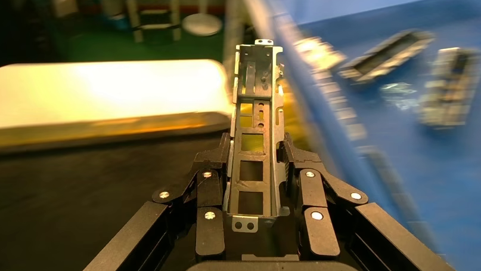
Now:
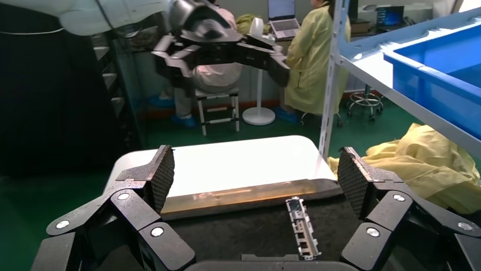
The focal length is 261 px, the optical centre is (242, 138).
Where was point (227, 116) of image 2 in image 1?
[165, 21]
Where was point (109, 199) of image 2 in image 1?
on the gripper
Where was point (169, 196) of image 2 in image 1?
[43, 123]
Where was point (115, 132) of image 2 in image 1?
[20, 29]
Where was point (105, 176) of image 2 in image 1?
hidden
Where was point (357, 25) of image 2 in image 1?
out of view
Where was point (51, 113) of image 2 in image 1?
out of view
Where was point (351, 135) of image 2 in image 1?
hidden
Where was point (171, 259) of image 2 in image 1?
on the gripper
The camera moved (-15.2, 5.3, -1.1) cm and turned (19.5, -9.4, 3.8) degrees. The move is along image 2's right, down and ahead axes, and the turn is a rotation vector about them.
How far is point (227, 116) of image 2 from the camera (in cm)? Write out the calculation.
Same point in image 1: (165, 21)
Lens distortion: small
Without the rotation = (165, 21) rotated by (-19.5, 9.4, -3.8) degrees = (210, 122)
Disparity in x = 210 - 227 = -17 px
Pixels from centre = 210 - 242 = -32 px
Depth = (focal length * move right - pixels from centre * move ahead) / disparity = (261 * (-15.2) - (-32) * (-1.1)) / (-17) = (-3967.2 - 35.2) / (-17) = -4002.4 / (-17) = 235.4 cm
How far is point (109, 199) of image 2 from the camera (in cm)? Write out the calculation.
Same point in image 1: it moves with the camera, so can't triangulate
Estimated depth: about 10.0 cm
